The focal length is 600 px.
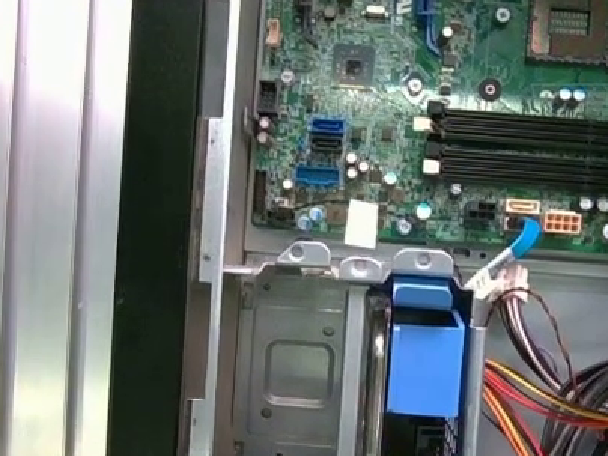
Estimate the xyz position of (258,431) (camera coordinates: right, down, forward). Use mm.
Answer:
(-26, 113, 326)

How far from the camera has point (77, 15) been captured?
1.169ft

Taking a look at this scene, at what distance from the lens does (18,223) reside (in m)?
0.35

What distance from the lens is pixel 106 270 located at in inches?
13.66

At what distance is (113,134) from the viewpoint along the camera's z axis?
0.35 meters

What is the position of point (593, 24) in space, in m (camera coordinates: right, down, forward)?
(0.152, -0.107, 0.310)

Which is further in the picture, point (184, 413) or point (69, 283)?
point (69, 283)

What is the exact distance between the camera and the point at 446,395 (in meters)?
0.17

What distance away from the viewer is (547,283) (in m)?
0.31

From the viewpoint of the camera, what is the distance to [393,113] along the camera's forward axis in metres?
0.32

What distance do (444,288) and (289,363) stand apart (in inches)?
7.13

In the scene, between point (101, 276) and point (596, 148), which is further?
point (101, 276)

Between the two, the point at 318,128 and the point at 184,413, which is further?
the point at 318,128

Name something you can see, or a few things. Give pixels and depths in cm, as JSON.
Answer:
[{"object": "disk", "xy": [426, 354], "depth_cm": 16.9}, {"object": "metal drive cage", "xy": [286, 370], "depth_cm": 32.9}]

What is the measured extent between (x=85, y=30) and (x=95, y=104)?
0.136 feet

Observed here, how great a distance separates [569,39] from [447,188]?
101 millimetres

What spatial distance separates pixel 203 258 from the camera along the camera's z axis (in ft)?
0.55
